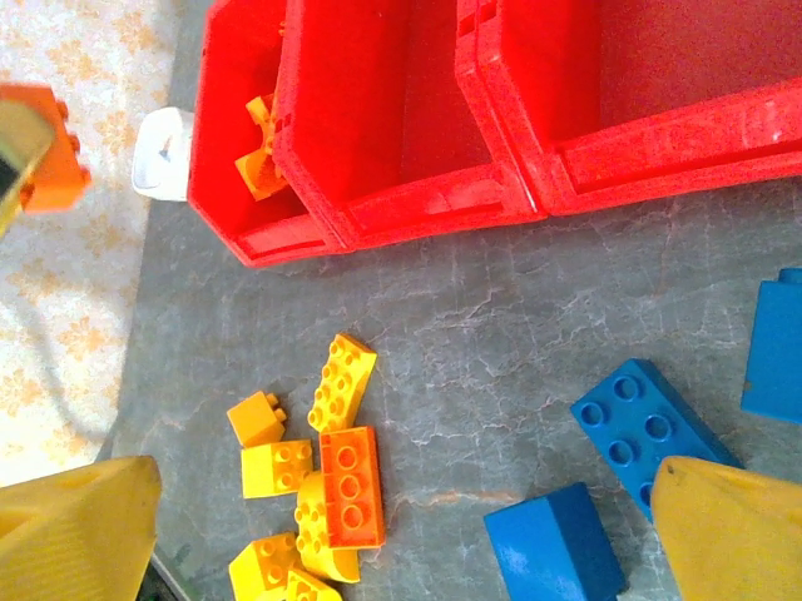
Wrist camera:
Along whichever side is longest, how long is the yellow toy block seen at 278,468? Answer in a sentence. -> It's 0.046 metres long.
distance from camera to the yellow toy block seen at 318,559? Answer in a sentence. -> It's roughly 0.283 metres from the lens.
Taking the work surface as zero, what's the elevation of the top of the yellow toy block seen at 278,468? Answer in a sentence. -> It reaches 0.033 metres.
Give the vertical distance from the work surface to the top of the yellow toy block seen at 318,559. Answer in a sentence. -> It reaches 0.023 metres.
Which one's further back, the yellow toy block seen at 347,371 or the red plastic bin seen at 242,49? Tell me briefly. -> Probably the red plastic bin.
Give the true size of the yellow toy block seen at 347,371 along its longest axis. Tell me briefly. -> 0.059 metres, roughly.
